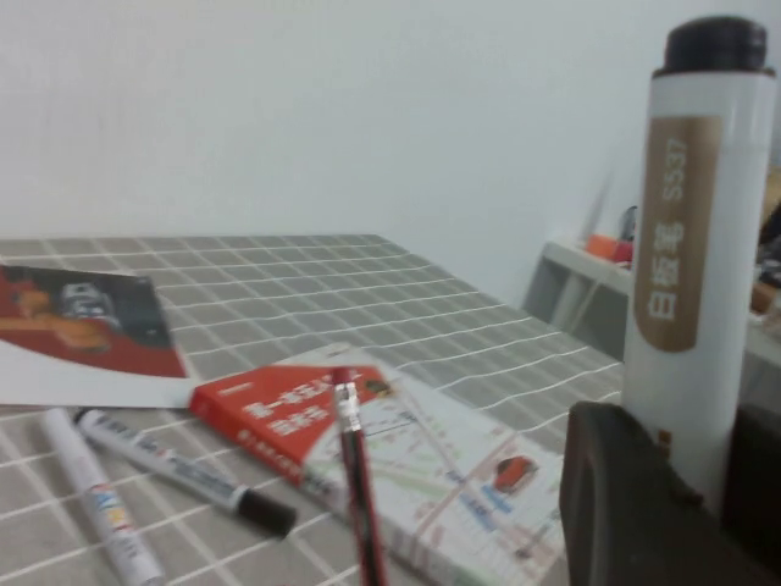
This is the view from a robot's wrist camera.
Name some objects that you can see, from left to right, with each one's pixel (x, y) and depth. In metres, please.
1. red and white book: [73, 338], 0.529 m
2. red and white book: [463, 497], 0.456 m

